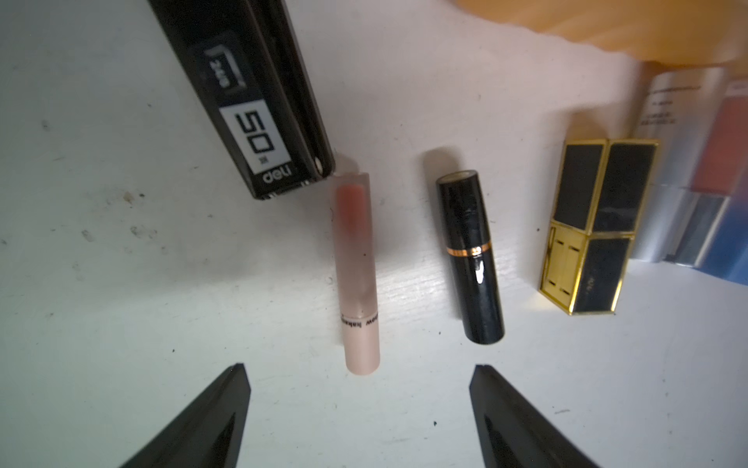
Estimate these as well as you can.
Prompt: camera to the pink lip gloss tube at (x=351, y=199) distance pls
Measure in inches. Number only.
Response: 4.3

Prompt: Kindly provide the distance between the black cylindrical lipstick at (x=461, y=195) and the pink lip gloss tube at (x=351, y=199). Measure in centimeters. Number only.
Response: 4.6

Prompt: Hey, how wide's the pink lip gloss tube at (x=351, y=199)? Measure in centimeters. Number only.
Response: 1.8

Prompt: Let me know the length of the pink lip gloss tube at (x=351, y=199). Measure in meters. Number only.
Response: 0.097

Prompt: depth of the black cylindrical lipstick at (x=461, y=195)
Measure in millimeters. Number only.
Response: 111

